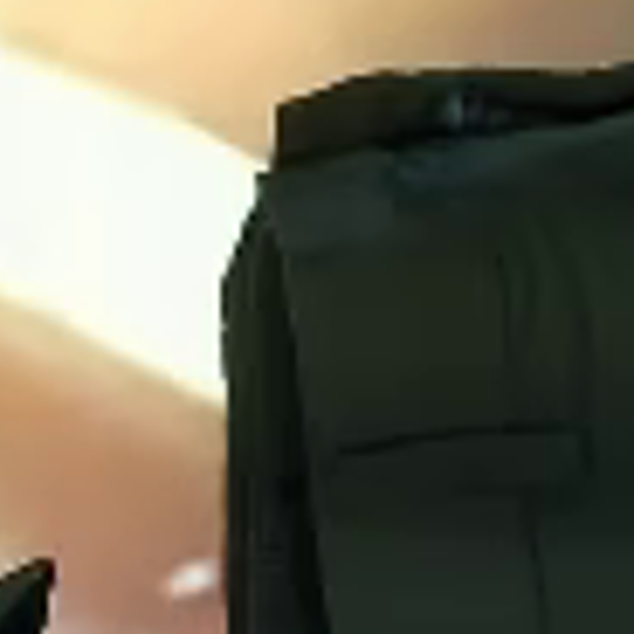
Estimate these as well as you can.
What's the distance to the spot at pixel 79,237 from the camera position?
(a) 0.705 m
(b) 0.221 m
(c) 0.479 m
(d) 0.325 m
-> (d)
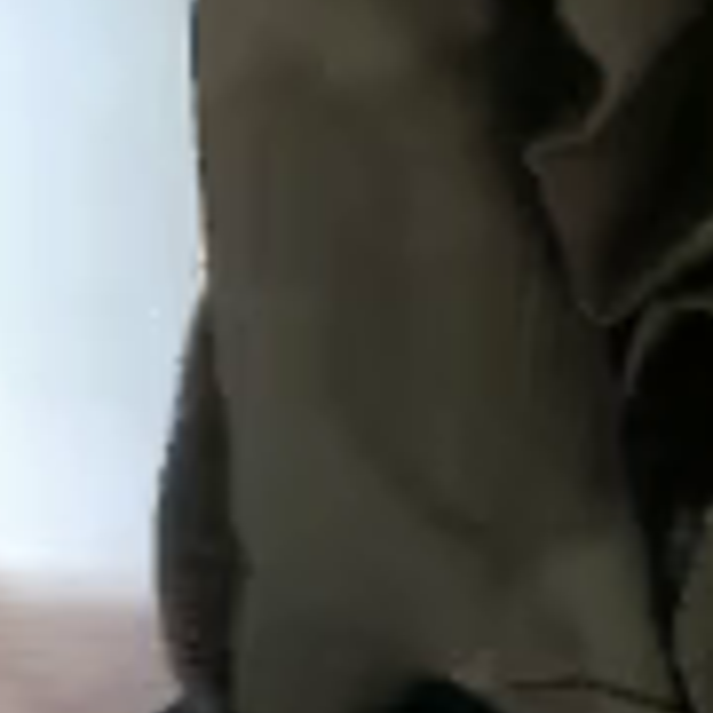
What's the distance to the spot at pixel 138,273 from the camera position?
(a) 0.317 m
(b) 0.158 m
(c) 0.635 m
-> (b)
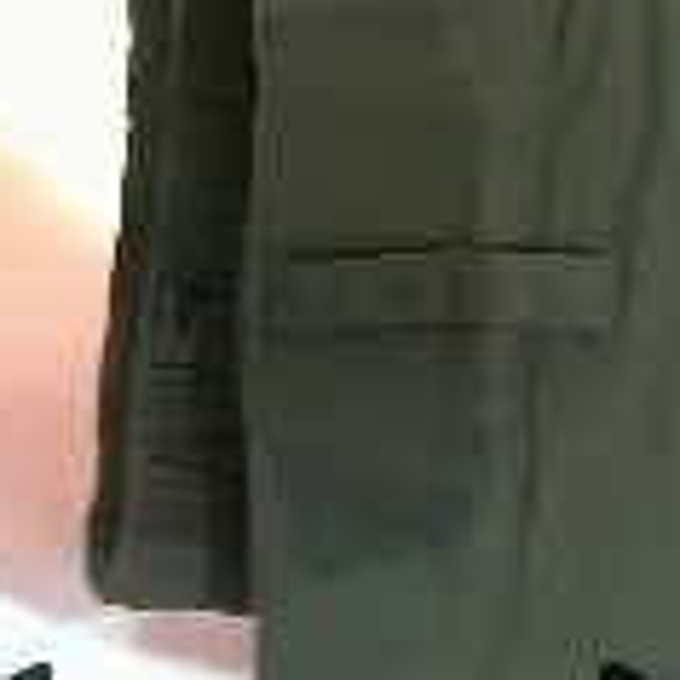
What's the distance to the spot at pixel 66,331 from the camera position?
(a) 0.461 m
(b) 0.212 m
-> (b)
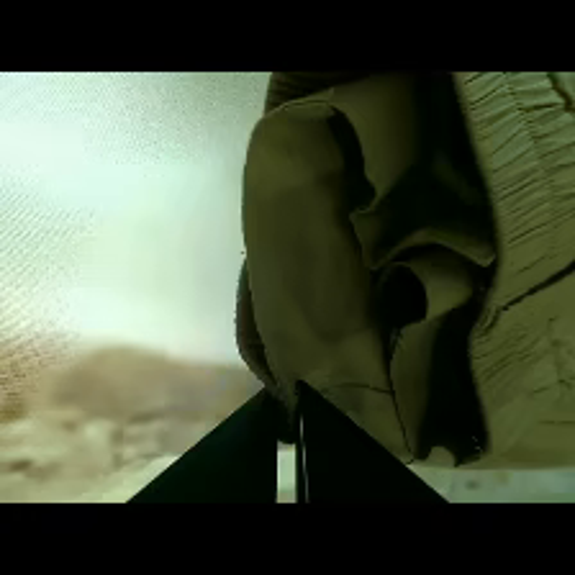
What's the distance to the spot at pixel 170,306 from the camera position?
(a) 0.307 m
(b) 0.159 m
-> (b)
